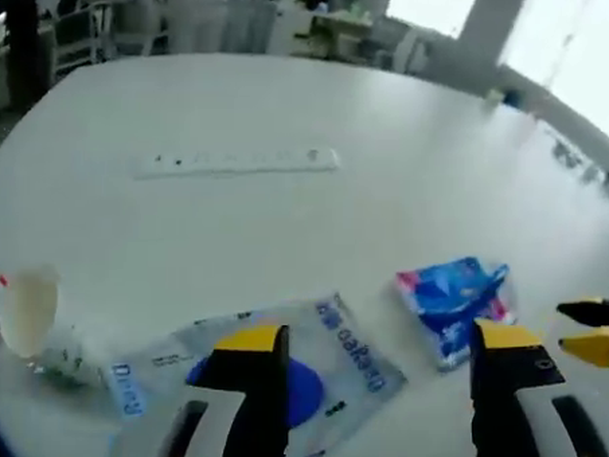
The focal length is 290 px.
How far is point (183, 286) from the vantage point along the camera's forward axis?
0.811 feet

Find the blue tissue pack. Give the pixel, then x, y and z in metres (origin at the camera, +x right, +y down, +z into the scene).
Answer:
(455, 303), at (0.141, 0.075, 0.241)

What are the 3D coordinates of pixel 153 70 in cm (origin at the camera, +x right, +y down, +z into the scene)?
(-42.8, -39.3, 59.9)

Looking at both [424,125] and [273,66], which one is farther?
[273,66]

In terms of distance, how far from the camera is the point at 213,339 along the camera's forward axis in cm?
20.5

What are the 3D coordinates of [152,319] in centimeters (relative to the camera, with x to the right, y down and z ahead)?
(-13.8, 8.0, 21.9)

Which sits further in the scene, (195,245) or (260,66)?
(260,66)

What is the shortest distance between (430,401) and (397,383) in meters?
0.048

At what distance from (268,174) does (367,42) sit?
2892mm

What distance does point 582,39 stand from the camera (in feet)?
3.262

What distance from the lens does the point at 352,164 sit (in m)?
0.423

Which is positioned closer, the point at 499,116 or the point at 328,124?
the point at 328,124

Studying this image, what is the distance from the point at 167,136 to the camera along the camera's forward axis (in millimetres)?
402

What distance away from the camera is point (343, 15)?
99.84 inches

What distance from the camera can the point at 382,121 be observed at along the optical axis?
55.9 centimetres

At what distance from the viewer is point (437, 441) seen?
0.169 m

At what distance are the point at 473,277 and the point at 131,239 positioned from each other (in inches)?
15.11

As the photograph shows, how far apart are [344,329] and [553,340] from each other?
273 mm
